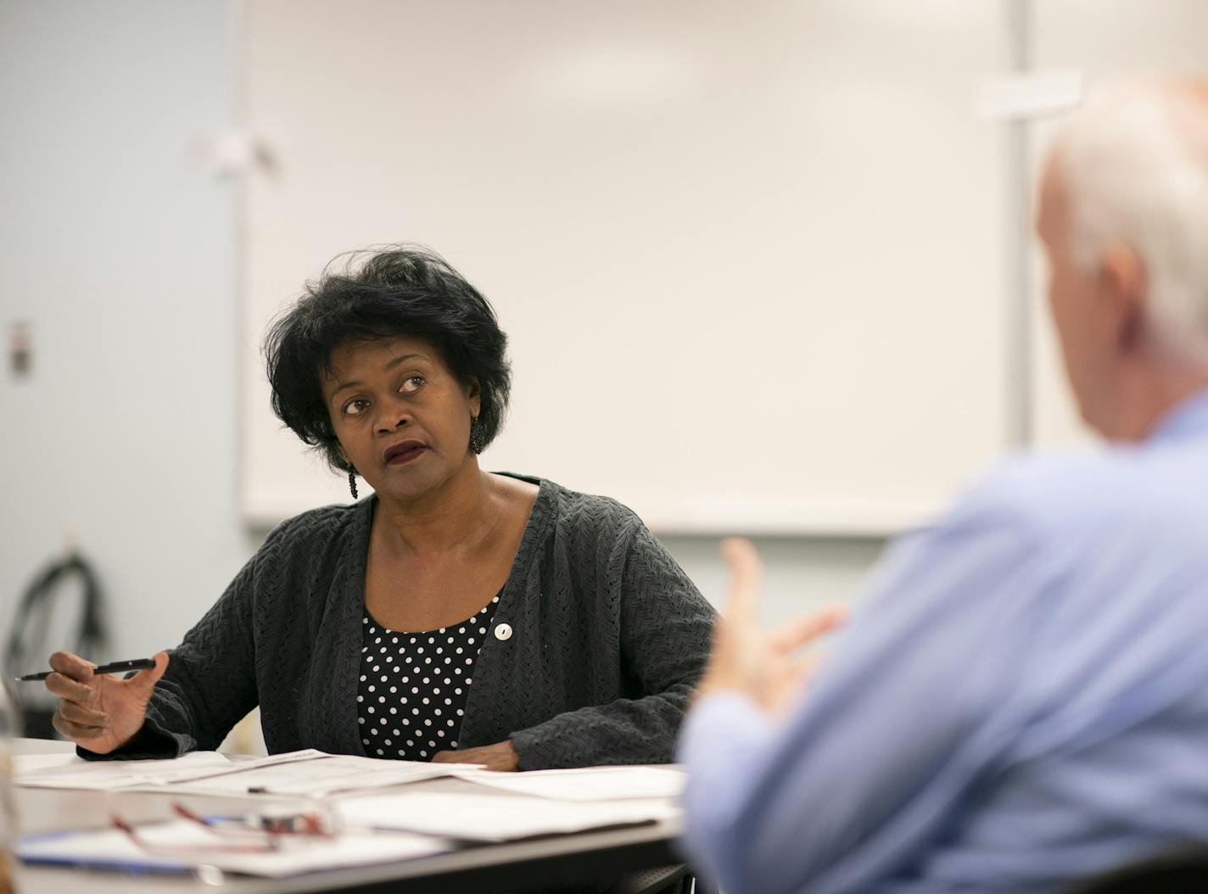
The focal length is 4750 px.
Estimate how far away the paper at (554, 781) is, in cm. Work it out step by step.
Opposite edges: (455, 777), (683, 777)
Physical span ≈ 20.6 cm
Span in the image = 683 − 455 = 228 px
Depth = focal length × physical span / span in the image = 4750 × 20.6 / 228 = 429.2 cm
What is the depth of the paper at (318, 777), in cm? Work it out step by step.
Opposite edges: (168, 789), (470, 769)
Physical span ≈ 27.6 cm
Span in the image = √((470 − 168)² + (789 − 769)²) = 303 px
Depth = focal length × physical span / span in the image = 4750 × 27.6 / 303 = 432.7 cm
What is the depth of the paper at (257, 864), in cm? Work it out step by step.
Opposite edges: (19, 842), (438, 853)
Physical span ≈ 35.8 cm
Span in the image = √((438 − 19)² + (853 − 842)²) = 419 px
Depth = focal length × physical span / span in the image = 4750 × 35.8 / 419 = 405.8 cm
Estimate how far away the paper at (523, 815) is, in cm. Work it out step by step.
Opposite edges: (332, 807), (669, 817)
Physical span ≈ 29.5 cm
Span in the image = √((669 − 332)² + (817 − 807)²) = 337 px
Depth = focal length × physical span / span in the image = 4750 × 29.5 / 337 = 415.8 cm
